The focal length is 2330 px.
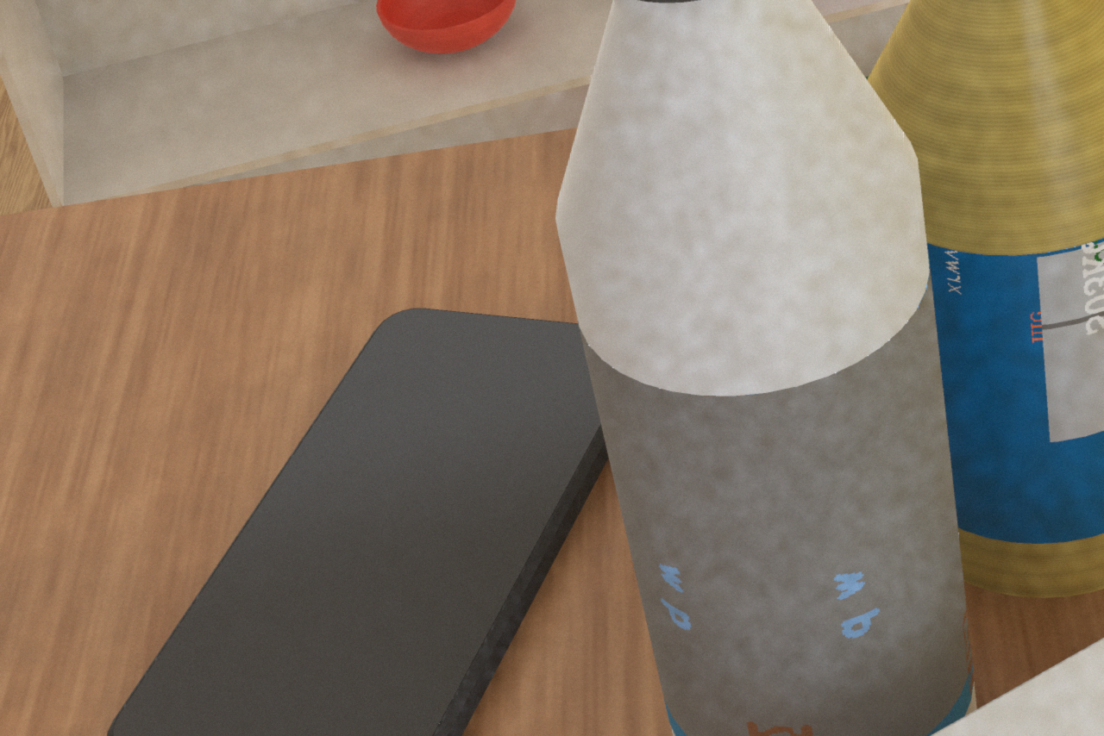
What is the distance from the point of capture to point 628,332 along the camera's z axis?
35.7 cm

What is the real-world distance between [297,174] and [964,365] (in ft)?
0.840

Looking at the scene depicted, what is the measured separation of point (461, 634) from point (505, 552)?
0.024m

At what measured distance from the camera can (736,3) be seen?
1.088 feet

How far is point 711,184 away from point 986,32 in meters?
0.083

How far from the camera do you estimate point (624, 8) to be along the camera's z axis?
1.110 ft

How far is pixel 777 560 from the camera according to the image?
377mm

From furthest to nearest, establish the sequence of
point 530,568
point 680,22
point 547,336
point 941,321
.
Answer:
1. point 547,336
2. point 530,568
3. point 941,321
4. point 680,22

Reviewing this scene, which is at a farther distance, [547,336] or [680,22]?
[547,336]

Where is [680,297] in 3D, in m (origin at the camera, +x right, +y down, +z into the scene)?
(0.019, -0.010, 0.346)

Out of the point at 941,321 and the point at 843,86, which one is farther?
the point at 941,321

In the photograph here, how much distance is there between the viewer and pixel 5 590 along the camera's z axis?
0.523 metres

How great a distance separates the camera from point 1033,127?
0.398m

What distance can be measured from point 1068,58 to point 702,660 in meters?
0.120

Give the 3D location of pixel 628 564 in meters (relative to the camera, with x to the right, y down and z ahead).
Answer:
(0.016, 0.041, 0.492)

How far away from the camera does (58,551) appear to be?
53.0 cm

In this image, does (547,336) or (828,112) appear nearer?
(828,112)

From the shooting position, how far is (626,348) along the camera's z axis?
0.360 meters

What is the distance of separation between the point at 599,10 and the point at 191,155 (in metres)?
0.298

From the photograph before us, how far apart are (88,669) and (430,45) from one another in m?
1.115

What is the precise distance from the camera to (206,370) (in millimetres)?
573

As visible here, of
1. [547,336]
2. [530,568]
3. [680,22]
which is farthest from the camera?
[547,336]

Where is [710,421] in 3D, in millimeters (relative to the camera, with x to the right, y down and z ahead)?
(24, 8, 360)
